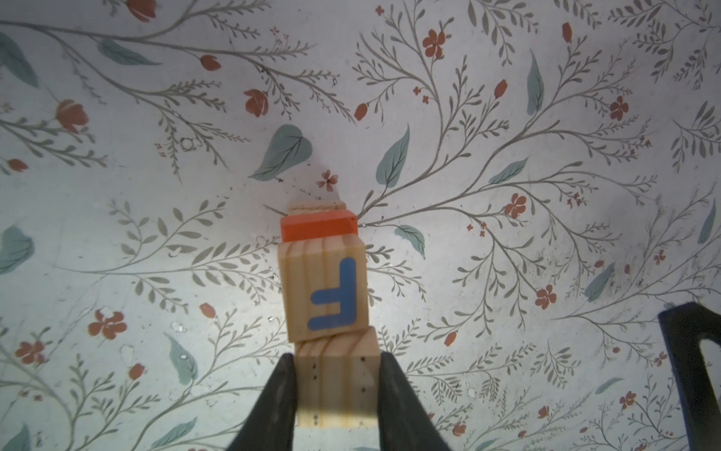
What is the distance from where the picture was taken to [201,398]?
15.0 cm

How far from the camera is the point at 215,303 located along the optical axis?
0.139 m

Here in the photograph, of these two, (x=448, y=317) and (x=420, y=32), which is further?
(x=448, y=317)

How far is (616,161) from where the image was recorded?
174mm

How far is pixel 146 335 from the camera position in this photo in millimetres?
135

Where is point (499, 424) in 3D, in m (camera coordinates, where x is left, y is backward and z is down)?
(-0.131, -0.207, 0.154)

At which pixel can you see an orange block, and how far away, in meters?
[319,228], 0.095 meters

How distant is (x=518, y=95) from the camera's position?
15.0 centimetres

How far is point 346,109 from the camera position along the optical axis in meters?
0.132

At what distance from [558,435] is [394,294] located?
8.64 inches

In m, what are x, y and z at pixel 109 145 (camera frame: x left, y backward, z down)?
(0.104, -0.114, -0.033)

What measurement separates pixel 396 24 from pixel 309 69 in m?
0.050

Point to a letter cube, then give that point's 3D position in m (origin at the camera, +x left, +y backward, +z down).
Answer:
(324, 288), at (0.005, -0.085, 0.021)

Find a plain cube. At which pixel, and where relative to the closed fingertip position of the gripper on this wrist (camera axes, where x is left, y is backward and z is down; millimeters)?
(337, 390), offset (0, 12, 0)

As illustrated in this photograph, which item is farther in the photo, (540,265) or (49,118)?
(540,265)

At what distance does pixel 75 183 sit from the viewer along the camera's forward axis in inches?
4.52

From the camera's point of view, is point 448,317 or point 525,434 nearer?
point 448,317

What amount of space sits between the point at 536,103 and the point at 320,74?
0.432 feet

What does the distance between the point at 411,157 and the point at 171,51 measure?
0.124 m

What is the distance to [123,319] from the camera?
0.431ft
